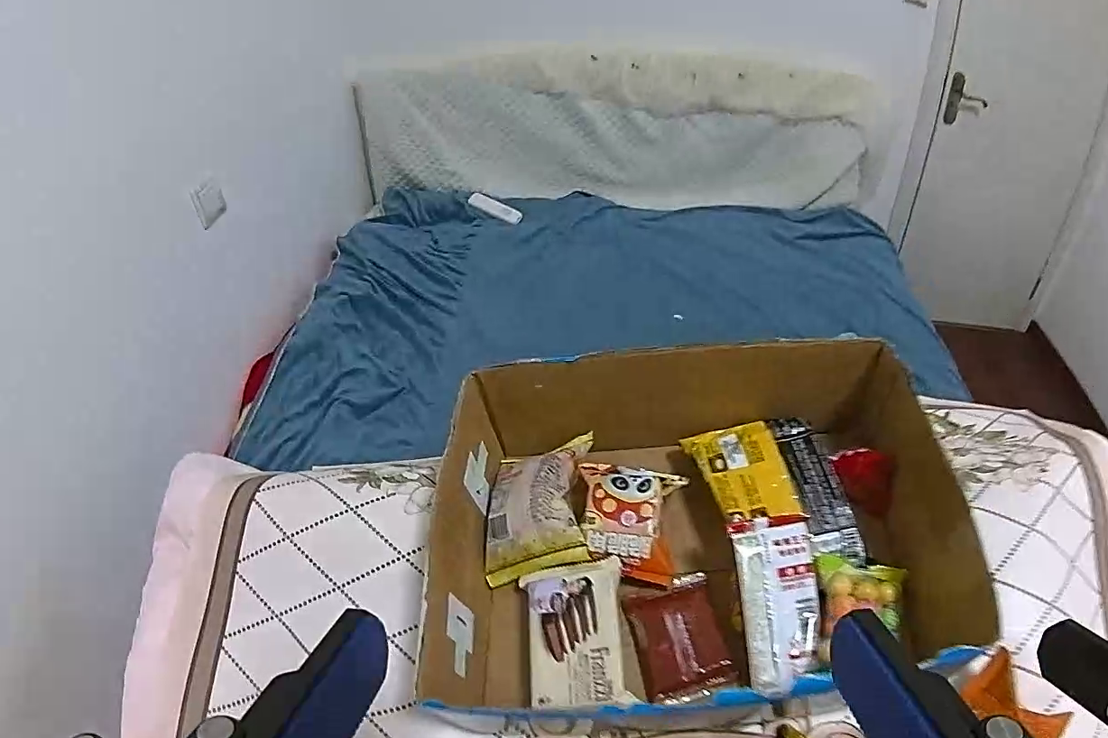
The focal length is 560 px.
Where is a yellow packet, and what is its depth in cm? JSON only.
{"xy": [744, 467], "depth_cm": 40.8}
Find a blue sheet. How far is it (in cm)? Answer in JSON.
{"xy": [433, 292], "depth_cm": 116.8}
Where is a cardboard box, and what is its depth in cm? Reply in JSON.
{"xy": [639, 402], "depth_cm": 43.5}
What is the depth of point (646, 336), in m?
1.10
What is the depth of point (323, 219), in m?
1.18
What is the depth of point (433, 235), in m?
1.31
